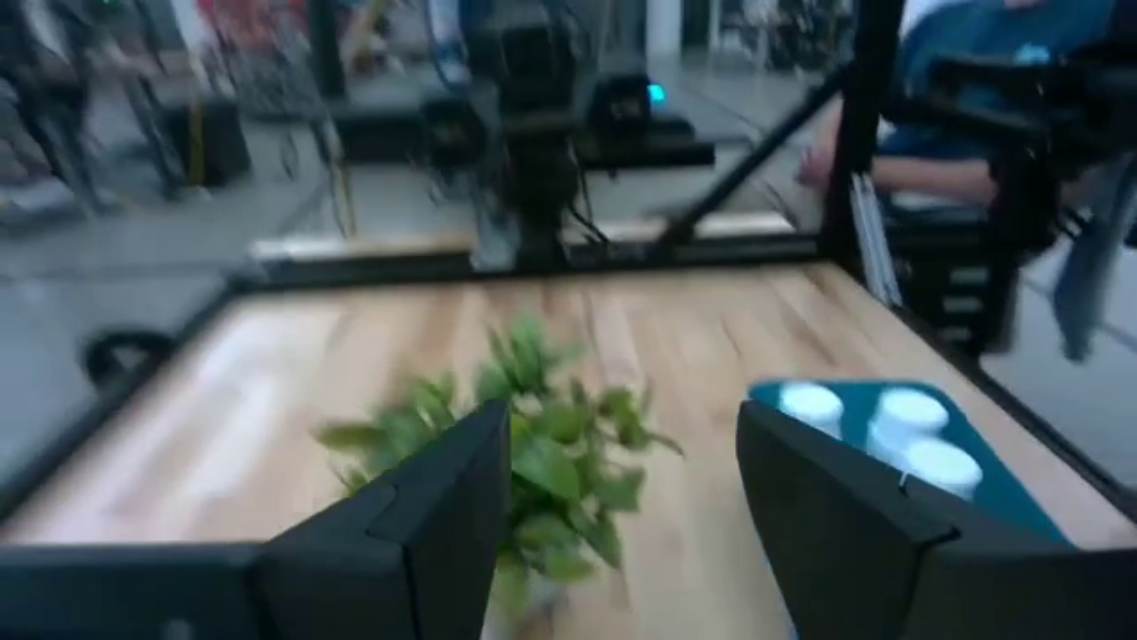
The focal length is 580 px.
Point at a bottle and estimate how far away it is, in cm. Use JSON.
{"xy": [811, 406], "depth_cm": 34.5}
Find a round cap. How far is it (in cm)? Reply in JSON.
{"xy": [942, 463], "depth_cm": 30.0}
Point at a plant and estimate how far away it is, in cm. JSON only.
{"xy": [574, 488], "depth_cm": 22.6}
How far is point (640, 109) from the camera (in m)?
0.46
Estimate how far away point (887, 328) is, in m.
0.56
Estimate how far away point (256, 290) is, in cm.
65.8
